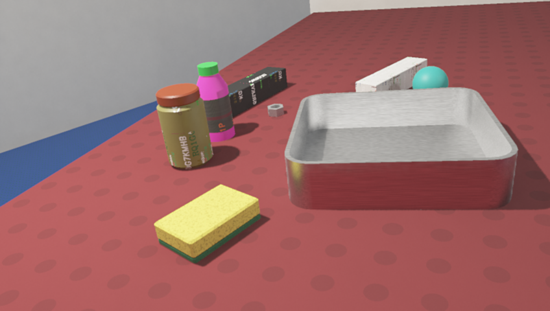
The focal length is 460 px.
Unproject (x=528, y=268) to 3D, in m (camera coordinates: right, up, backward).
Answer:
(0.215, -0.096, -0.389)

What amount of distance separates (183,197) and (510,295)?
0.36 meters

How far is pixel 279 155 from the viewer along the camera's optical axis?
2.102 ft

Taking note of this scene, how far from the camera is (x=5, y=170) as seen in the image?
2390 millimetres

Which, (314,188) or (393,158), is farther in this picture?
(393,158)

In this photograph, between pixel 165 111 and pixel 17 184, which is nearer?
pixel 165 111

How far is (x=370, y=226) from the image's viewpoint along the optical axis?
0.47 metres

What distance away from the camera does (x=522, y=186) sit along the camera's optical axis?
1.651 feet

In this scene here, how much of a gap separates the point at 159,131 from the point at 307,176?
1.220ft

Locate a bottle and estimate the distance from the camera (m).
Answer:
(215, 102), 0.680 m

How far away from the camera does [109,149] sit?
28.58 inches

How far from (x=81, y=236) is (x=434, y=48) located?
881 mm

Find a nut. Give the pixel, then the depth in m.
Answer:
[275, 110], 0.771 m

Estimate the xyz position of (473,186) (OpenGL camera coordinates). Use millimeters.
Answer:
(201, -31, -463)

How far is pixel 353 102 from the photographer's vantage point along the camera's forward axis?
2.212 feet

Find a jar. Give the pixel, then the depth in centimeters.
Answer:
(184,126), 59.8 centimeters

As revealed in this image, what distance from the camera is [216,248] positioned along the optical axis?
459 millimetres

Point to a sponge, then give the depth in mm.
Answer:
[207, 222], 459 mm

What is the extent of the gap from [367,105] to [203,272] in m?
0.37

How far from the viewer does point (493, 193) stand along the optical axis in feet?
1.52

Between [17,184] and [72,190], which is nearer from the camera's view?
[72,190]
